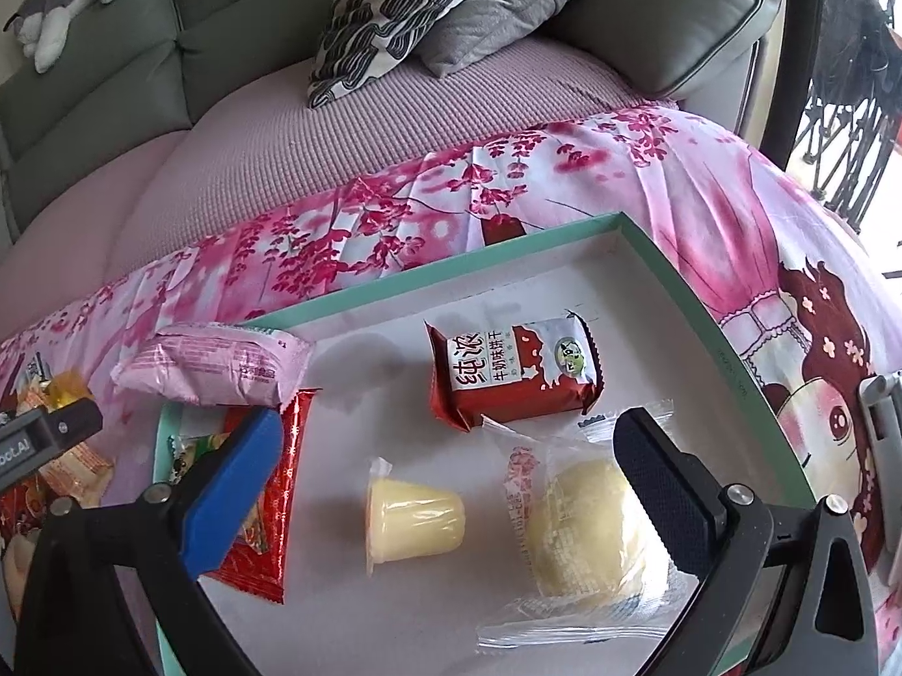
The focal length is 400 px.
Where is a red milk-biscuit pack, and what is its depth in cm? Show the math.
Position in the image: (516, 379)
Edge pixels: (434, 378), (599, 363)
Span in pixels = √((599 − 434)² + (378 − 363)²) = 166 px
True span ≈ 7.5 cm
Depth = focal length × true span ÷ span in pixels = 400 × 7.5 ÷ 166 = 18.1 cm
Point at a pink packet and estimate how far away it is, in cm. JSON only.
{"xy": [217, 373], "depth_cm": 17.2}
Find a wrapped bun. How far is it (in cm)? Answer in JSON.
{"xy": [588, 535], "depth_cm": 10.5}
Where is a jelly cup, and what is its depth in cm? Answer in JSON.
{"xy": [415, 516], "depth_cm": 12.8}
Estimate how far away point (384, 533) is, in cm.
12.1
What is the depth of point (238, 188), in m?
0.384
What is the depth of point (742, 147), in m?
0.288
